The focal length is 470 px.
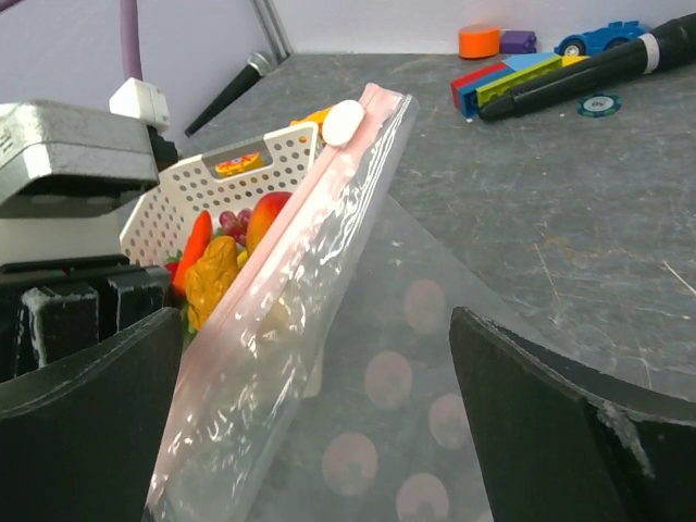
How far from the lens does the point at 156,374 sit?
12.1 cm

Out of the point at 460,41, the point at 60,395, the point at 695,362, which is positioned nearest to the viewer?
the point at 60,395

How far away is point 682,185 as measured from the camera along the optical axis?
39.5 cm

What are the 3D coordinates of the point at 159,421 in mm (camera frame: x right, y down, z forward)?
(-51, 43, 123)

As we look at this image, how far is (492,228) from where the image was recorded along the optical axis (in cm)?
42.8

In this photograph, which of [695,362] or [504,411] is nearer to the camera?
[504,411]

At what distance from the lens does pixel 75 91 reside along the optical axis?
0.71 metres

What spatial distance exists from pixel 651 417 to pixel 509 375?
4.0 cm

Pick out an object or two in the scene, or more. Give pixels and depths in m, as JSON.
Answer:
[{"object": "zip-top bag", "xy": [297, 315], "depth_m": 0.140}]

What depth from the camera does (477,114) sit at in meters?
0.56

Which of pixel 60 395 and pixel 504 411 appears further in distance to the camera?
pixel 504 411

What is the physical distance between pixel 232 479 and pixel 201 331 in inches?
1.87

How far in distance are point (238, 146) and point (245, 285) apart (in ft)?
1.32

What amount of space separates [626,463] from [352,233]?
8.9 centimetres

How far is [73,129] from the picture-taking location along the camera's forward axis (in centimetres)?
13.4

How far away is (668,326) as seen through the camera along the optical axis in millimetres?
320

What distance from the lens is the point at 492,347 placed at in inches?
4.58

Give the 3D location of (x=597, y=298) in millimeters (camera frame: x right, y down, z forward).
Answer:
(180, 27, 350)
